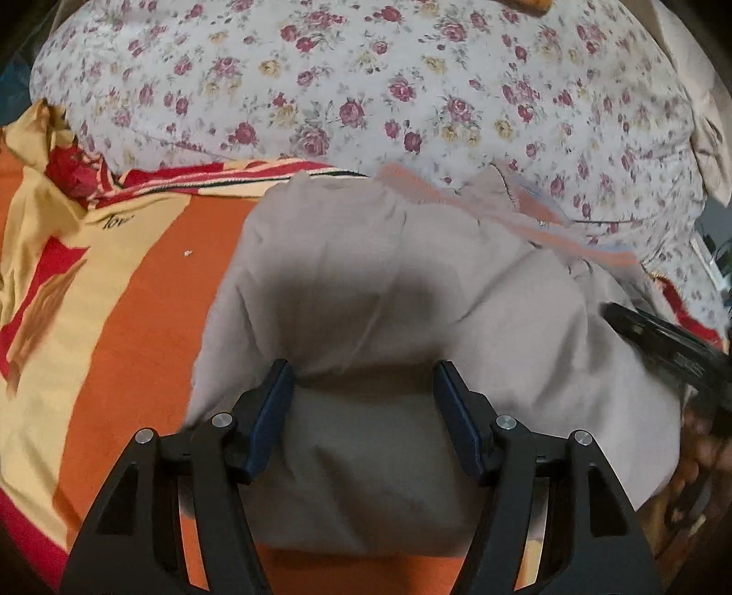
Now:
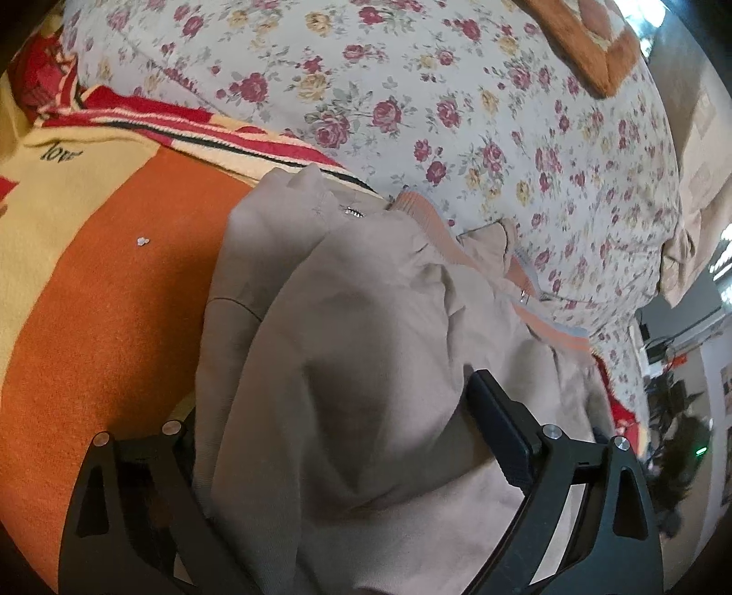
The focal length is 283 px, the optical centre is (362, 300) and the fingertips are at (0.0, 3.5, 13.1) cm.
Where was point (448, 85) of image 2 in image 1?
[392, 68]
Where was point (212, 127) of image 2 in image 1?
[226, 171]
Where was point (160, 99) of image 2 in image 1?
[181, 165]
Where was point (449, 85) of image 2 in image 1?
[392, 67]
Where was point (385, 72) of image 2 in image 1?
[335, 81]
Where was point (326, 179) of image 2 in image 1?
[318, 179]
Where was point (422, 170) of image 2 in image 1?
[400, 144]
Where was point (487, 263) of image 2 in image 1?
[488, 203]
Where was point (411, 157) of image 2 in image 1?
[385, 137]
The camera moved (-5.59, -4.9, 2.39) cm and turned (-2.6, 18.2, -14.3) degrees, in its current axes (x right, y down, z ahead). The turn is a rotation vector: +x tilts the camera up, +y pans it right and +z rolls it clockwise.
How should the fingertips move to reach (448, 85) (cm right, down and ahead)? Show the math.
In image 1: (392, 68)
Lens distortion: significant, but it mostly cancels in the depth
Without the rotation = (392, 68) rotated by (2.6, -18.2, 14.3) degrees = (362, 54)
Disparity in x = 362 - 448 = -86 px
Pixels from centre = 362 - 362 = 0 px
Depth = (focal length * move right - pixels from centre * move ahead) / disparity = (283 * (-5.59) - 0 * 2.39) / (-86) = (-1581.97 - 0) / (-86) = -1581.97 / (-86) = 18.4 cm
Right of the camera ~ 7.5 cm
Down from the camera ~ -18.6 cm
From the fingertips = (right, down, depth) - fingertips = (7.5, -18.6, 18.4) - (0.0, 3.5, 13.1) = (7.5, -22.1, 5.3) cm
Between the fingers? no
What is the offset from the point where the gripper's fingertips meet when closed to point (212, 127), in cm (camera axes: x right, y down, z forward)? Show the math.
In image 1: (226, 171)
Lens distortion: too large to triangulate
Depth ~ 16.5 cm
Right of the camera ~ -11.5 cm
Down from the camera ~ -13.3 cm
From the fingertips = (right, down, depth) - fingertips = (-11.5, -13.3, 16.5) - (0.0, 3.5, 13.1) = (-11.5, -16.8, 3.4) cm
Between the fingers? no
